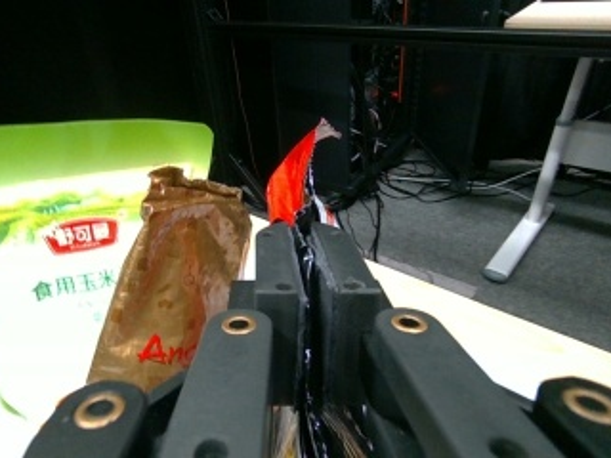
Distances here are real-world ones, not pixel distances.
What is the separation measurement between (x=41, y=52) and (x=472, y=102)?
1.358m

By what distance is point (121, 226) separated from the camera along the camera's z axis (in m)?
0.238

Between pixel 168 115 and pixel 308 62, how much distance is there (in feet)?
1.674

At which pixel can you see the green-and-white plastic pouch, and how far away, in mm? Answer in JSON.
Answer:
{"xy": [42, 258], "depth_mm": 216}

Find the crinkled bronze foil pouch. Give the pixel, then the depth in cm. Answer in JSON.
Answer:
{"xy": [180, 277], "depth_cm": 18.7}

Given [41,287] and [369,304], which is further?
[41,287]

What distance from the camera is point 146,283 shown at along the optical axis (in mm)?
177

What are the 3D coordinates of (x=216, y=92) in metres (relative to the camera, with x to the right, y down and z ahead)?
(-0.284, -0.434, 1.297)

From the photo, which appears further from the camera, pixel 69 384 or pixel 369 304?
pixel 69 384

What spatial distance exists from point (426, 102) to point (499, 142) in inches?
15.10

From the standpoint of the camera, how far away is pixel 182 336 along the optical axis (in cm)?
18.9

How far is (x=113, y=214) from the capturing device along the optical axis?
0.772 ft

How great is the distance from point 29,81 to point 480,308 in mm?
1175

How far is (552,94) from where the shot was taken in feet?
5.676

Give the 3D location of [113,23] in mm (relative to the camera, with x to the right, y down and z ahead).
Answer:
(-549, -588, 1132)

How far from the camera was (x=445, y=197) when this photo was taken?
1759 millimetres

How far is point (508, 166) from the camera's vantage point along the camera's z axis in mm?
1883

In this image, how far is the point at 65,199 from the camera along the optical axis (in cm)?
22.1

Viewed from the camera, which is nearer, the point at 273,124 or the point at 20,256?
the point at 20,256
